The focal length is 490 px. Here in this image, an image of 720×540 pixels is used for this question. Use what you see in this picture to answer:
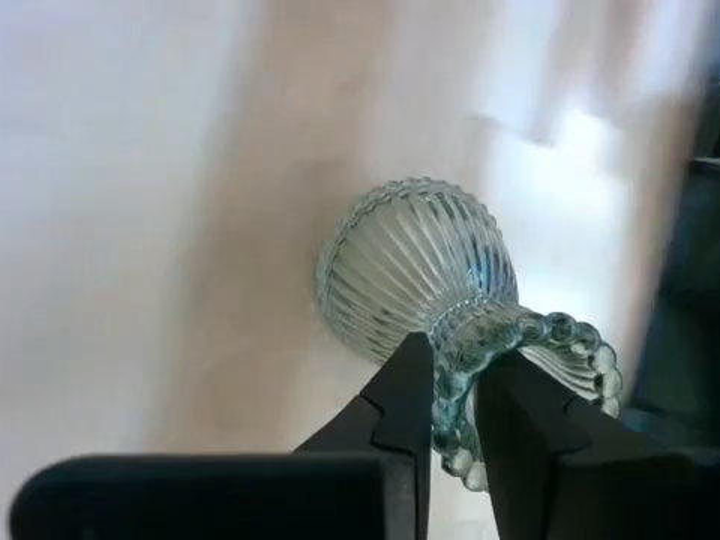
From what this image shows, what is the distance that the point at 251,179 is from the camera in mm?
158

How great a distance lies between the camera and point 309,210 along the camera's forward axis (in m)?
0.168

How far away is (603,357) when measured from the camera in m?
0.100

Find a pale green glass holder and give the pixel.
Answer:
(422, 285)

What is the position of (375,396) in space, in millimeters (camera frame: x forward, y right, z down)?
(74, 3, 19)

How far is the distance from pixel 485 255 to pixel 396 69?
89mm

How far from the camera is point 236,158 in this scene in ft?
0.510

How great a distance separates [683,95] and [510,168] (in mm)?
143

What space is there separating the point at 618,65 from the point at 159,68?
8.33 inches

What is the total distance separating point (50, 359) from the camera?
140mm

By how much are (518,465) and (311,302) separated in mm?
112

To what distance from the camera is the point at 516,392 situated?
74 millimetres

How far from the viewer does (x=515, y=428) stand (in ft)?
0.227

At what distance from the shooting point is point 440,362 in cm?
9.3

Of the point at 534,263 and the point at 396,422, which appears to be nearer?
the point at 396,422

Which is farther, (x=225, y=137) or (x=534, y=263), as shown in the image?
(x=534, y=263)

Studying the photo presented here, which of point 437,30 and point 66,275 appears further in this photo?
point 437,30

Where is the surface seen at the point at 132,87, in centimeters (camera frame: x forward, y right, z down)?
(14.1, -6.2, -5.0)
